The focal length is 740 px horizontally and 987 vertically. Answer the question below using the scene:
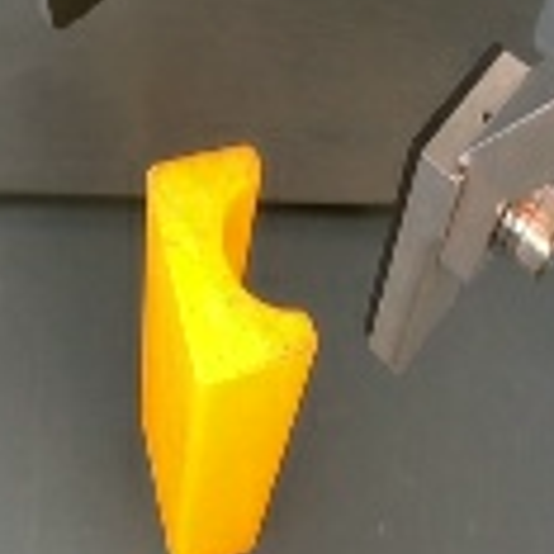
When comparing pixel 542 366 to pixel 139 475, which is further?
pixel 542 366

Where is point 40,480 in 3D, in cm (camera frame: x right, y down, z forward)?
(-8.1, 5.2, 24.5)

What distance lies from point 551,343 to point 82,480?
0.613 ft

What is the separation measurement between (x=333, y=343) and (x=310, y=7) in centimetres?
9.8

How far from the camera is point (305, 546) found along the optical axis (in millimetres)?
252

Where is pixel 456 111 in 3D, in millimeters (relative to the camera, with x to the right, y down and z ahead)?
(29, -20, 123)

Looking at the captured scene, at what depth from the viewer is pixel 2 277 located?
27.6cm

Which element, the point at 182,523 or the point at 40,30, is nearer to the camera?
the point at 182,523

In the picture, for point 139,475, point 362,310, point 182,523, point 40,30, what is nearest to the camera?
point 182,523

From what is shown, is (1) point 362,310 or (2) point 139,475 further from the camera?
(1) point 362,310

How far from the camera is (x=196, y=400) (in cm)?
16.5

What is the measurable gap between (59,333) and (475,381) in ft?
0.52

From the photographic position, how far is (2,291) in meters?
0.27

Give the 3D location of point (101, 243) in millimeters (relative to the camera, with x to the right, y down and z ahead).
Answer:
(-70, -10, 290)

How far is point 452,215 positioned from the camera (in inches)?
4.76

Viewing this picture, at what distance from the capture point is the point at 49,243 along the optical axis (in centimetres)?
28.6

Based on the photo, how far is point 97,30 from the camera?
0.908 feet

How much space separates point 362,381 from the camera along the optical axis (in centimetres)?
28.4

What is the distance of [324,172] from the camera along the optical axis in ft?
1.00

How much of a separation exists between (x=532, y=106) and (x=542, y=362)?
0.21 m

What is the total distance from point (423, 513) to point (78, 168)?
0.16 metres

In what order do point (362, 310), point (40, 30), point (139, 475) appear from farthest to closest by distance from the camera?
point (362, 310)
point (40, 30)
point (139, 475)

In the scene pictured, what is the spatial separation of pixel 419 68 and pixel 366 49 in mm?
22
